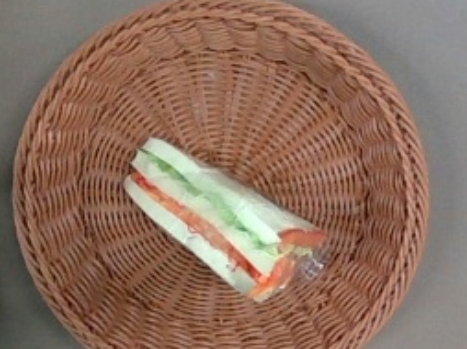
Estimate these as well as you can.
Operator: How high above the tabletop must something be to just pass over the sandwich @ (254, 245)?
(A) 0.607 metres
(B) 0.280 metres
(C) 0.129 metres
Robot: C
